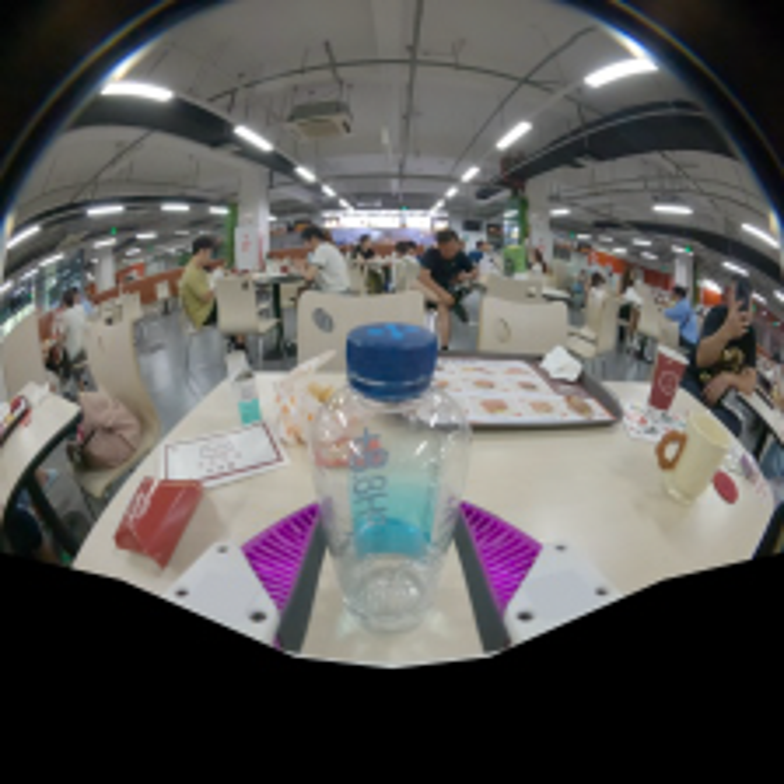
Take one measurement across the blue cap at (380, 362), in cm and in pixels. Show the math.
Actual size ~ 2.6 cm
Edges: (348, 362), (435, 362)
Size in the image = 435 - 348 = 87 px
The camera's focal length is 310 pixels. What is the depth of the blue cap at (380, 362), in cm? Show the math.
Distance from the camera = focal length * actual size / size in the image = 310 * 2.6 / 87 = 9.3 cm
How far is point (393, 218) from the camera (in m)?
7.080
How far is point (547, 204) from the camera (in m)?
5.277
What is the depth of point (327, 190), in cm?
619.7
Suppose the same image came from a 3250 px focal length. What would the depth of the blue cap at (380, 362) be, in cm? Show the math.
Distance from the camera = focal length * actual size / size in the image = 3250 * 2.6 / 87 = 97.1 cm
